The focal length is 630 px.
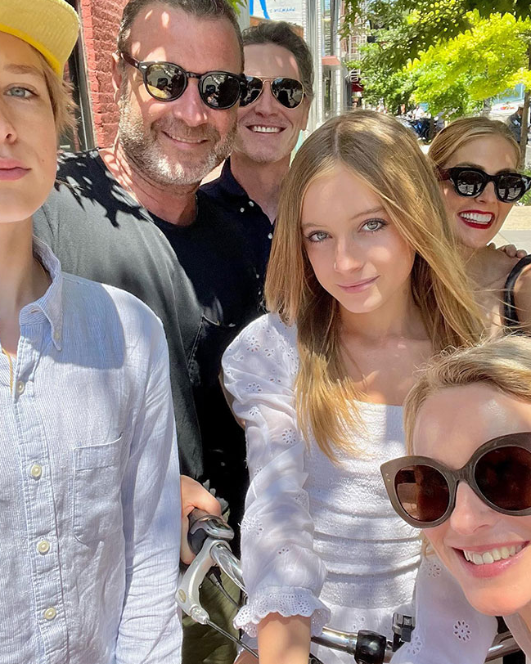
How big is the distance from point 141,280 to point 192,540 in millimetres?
834

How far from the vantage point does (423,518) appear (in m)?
1.30

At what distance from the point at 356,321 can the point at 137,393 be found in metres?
0.84

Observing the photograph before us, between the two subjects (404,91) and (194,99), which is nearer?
(194,99)

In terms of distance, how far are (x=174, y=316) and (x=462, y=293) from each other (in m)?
0.93

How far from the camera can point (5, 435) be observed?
3.91ft

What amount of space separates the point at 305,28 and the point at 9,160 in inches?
816

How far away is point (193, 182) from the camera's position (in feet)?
7.42

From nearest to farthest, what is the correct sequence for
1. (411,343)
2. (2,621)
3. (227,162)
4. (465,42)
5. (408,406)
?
(2,621)
(408,406)
(411,343)
(227,162)
(465,42)

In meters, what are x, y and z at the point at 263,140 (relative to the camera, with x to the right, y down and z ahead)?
(-0.01, -0.95, 3.15)

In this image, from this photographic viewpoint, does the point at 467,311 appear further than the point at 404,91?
No

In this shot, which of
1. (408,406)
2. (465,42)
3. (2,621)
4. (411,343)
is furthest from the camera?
(465,42)

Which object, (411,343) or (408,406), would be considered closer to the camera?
(408,406)

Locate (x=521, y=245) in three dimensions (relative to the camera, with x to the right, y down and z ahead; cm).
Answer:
(372, -125, 916)

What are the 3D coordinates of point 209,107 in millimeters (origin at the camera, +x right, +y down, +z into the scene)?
(-203, -809, 2297)

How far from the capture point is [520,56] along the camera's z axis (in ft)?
32.7

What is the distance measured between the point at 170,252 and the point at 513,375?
4.17ft

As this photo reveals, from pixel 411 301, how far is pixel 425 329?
0.35 ft

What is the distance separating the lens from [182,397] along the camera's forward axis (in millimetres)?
2048

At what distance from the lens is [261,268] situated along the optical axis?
2.67 meters

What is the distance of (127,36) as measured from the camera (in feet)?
7.72

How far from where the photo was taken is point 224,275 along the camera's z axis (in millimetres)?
2328

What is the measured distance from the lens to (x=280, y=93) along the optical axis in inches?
124
